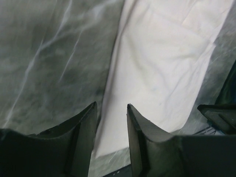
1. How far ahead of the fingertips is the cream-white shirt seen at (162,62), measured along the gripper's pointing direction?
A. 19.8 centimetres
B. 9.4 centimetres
B.
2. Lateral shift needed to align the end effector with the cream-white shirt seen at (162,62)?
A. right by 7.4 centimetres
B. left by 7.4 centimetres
A.
